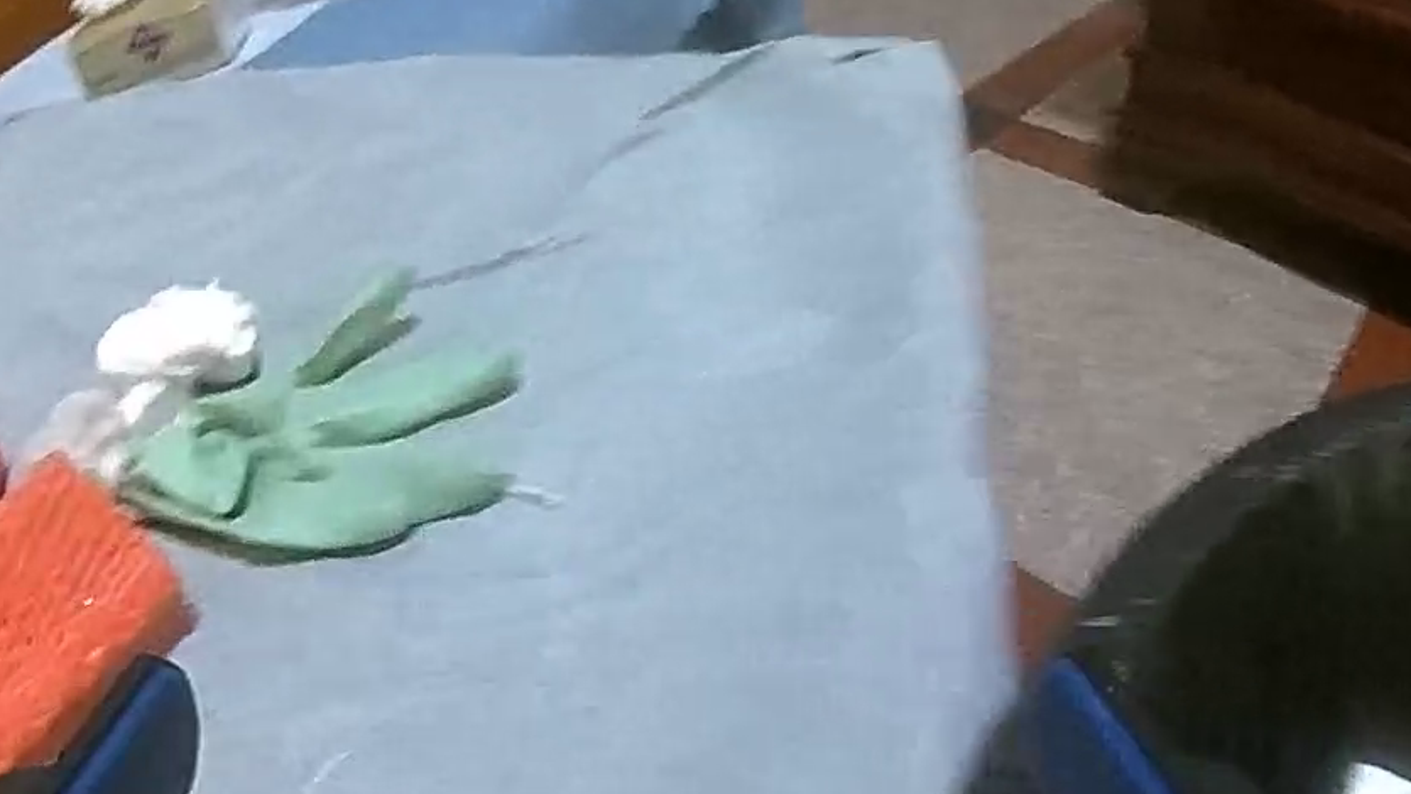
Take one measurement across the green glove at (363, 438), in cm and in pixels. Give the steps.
Real span ≈ 10.6 cm
Edge pixels: (216, 536), (494, 353)
Span in pixels = √((494 − 216)² + (536 − 353)²) = 333 px
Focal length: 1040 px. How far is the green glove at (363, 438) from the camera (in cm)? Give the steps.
Distance = focal length × real span ÷ span in pixels = 1040 × 10.6 ÷ 333 = 33.1 cm
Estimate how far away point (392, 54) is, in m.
0.628
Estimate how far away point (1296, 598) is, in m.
0.222
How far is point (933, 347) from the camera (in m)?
0.294
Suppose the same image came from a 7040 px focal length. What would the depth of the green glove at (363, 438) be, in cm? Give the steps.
Distance = focal length × real span ÷ span in pixels = 7040 × 10.6 ÷ 333 = 224.1 cm
